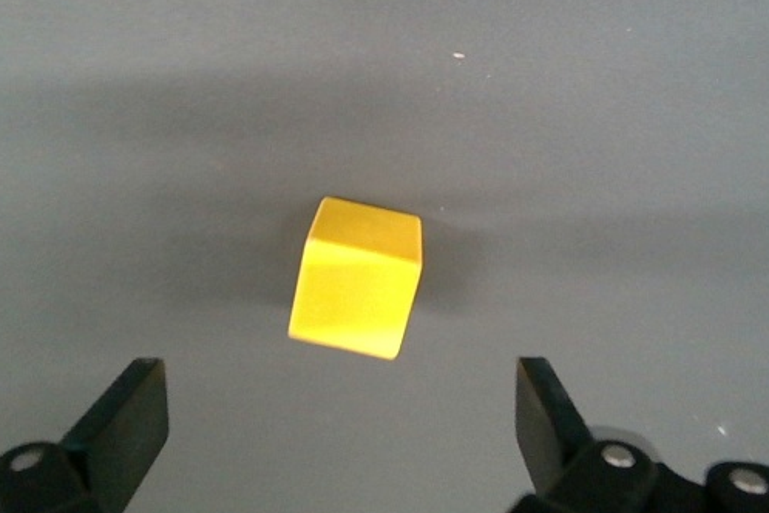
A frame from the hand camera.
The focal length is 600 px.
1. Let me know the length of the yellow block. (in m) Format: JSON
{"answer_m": 0.066}
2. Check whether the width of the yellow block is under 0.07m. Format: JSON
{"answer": true}
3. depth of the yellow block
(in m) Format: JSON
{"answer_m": 0.239}
